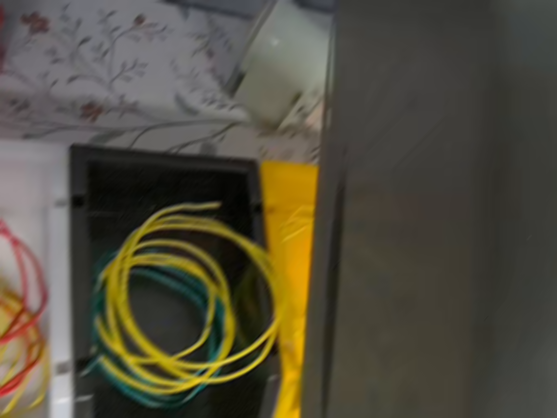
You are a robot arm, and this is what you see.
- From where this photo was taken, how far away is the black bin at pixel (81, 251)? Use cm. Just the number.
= 32.1
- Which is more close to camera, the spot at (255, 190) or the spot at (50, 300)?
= spot at (50, 300)
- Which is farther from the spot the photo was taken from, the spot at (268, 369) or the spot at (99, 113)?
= spot at (99, 113)
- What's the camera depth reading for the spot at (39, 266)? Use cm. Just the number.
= 35.6
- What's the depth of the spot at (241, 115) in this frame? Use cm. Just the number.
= 49.1
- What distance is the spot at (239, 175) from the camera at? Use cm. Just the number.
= 37.9
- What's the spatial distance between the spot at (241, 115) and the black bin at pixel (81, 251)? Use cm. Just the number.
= 21.2
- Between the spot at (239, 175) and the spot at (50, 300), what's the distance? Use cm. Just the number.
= 14.0
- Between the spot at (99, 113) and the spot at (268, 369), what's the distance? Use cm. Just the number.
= 23.4
